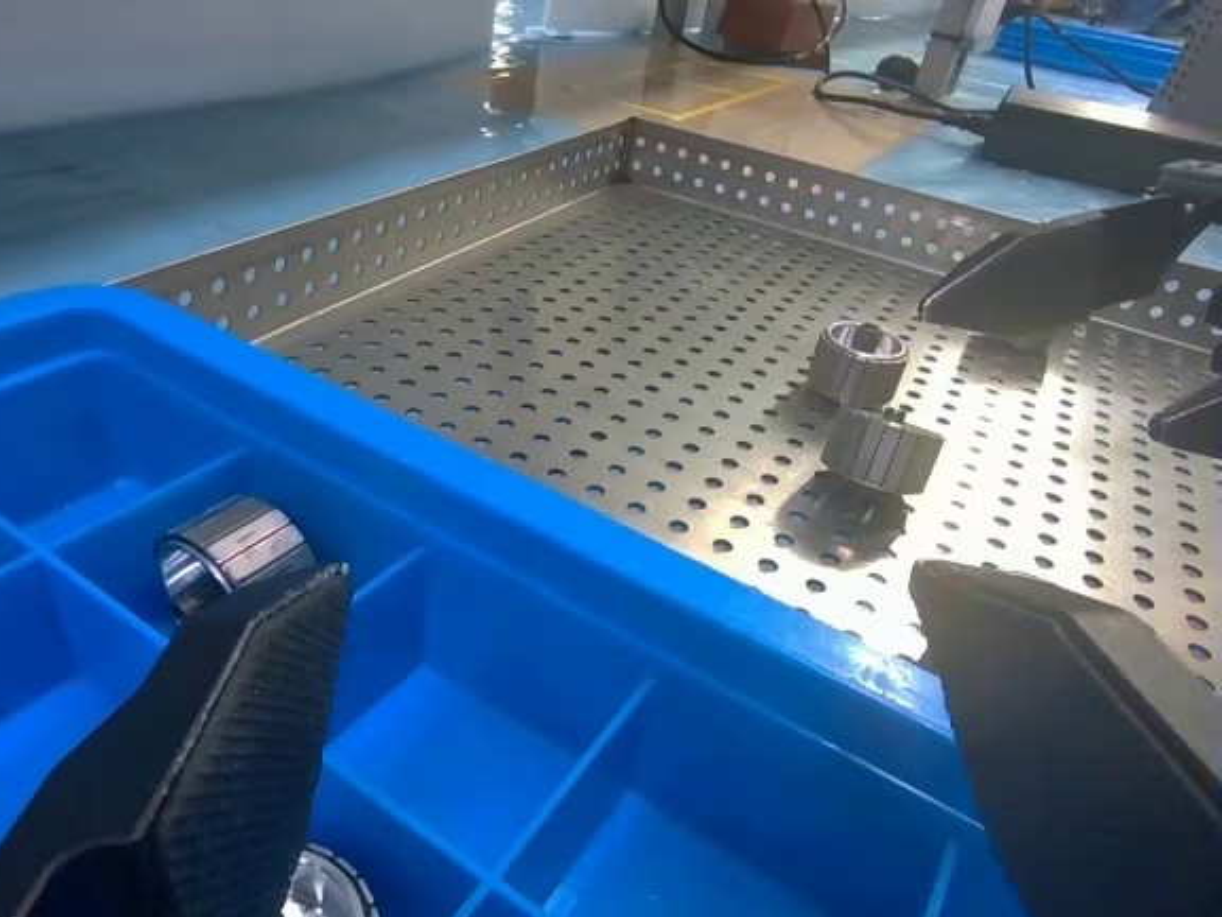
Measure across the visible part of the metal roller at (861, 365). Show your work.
Physical size: about 3.5 cm
Endpoints: (814, 348), (900, 380)
Apparent size = sqrt((900 - 814)^2 + (380 - 348)^2) = 92 px
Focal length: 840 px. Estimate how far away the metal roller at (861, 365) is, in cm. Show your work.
Depth = focal length * physical size / apparent size = 840 * 3.5 / 92 = 32.0 cm
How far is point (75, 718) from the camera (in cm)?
16.9
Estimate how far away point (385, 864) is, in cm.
13.8
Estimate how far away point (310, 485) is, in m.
0.182
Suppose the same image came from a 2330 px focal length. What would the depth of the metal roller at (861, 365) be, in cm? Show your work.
Depth = focal length * physical size / apparent size = 2330 * 3.5 / 92 = 88.6 cm
